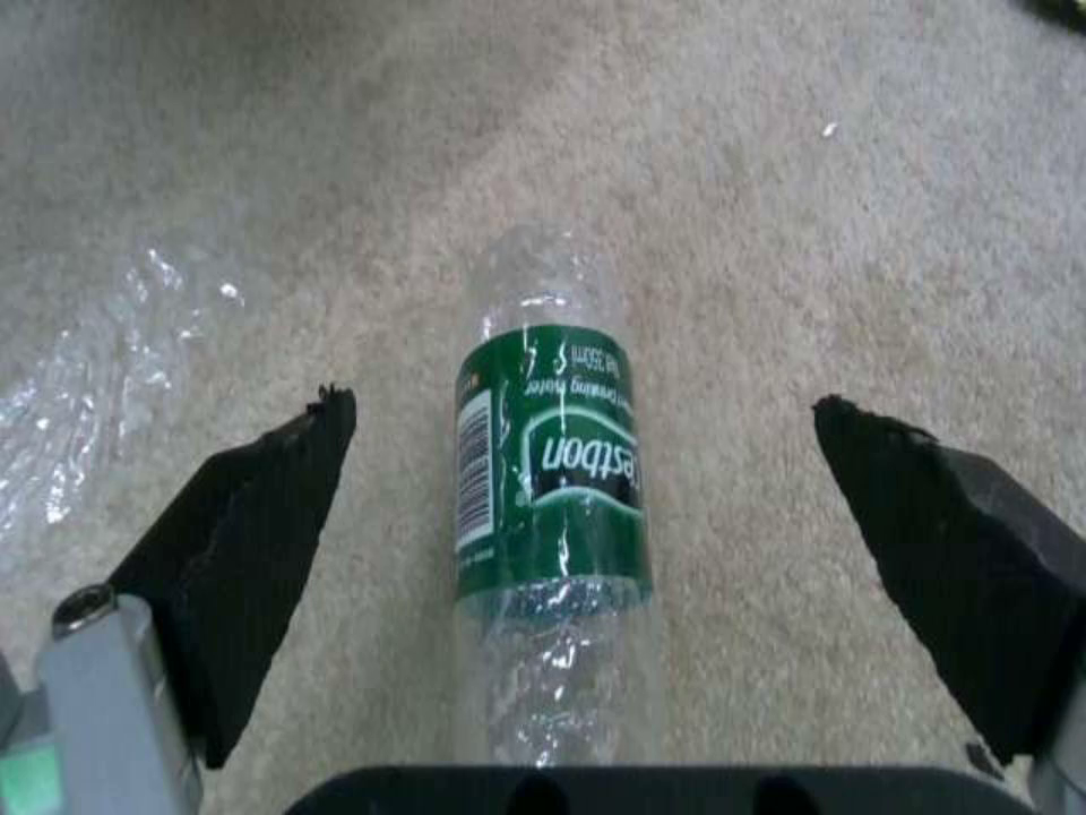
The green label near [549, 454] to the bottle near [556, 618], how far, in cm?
Best guess: 3.0cm.
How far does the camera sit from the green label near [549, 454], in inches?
Approximately 5.6in.
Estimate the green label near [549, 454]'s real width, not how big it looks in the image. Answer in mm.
Looks like 51mm.
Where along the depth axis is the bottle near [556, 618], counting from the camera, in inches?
The camera is 5.3in from the bottle near [556, 618].
